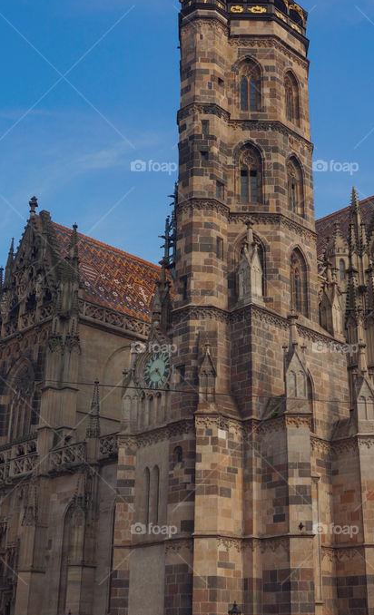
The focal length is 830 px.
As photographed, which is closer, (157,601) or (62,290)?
(157,601)

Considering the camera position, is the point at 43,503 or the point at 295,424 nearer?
the point at 295,424

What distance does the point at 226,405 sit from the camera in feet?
101

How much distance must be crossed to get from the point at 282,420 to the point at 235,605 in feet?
22.1

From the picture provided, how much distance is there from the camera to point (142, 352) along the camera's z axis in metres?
34.7

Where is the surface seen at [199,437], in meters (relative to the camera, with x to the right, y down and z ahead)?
(0.45, 4.60, 29.47)

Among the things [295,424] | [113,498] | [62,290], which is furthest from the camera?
[62,290]

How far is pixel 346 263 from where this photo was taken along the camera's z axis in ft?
128

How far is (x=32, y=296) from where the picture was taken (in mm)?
46730

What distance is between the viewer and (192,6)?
3731cm

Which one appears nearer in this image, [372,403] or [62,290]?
[372,403]

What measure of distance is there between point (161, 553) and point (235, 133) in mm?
17926

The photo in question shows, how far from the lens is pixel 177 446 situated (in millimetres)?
30874

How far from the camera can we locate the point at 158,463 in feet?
104

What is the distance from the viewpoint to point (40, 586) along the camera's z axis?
1493 inches

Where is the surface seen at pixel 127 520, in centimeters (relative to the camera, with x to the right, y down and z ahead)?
(-225, 812, 3200)

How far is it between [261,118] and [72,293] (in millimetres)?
13413

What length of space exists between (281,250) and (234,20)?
11604 millimetres

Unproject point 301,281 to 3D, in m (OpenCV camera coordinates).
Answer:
(4.97, -1.12, 35.63)

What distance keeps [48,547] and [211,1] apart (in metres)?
25.9

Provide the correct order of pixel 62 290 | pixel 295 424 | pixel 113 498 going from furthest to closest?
pixel 62 290 → pixel 113 498 → pixel 295 424

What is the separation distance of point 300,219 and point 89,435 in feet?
44.1

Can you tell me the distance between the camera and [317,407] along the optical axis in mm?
33534
